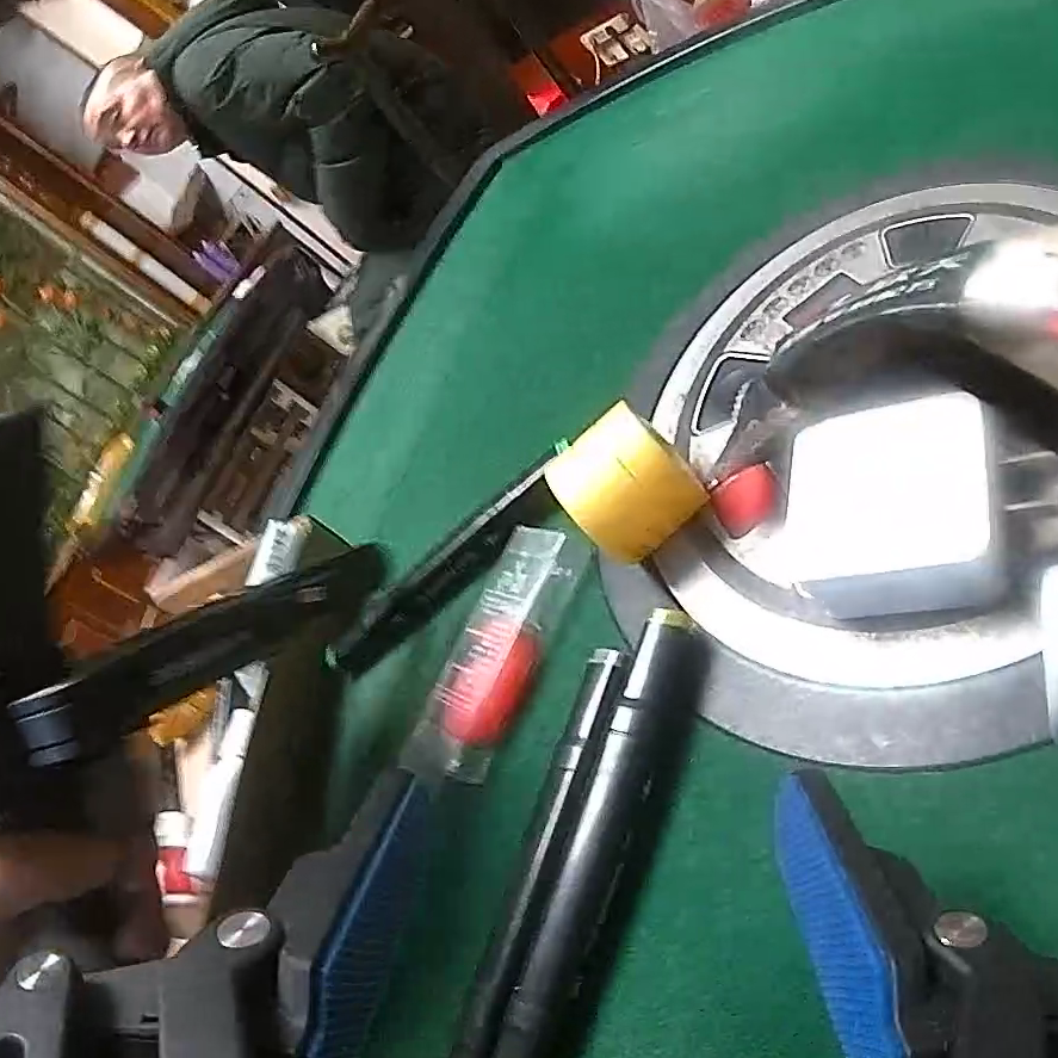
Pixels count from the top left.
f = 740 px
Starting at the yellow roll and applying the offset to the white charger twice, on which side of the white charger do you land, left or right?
right

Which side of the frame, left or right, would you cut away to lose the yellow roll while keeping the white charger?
left

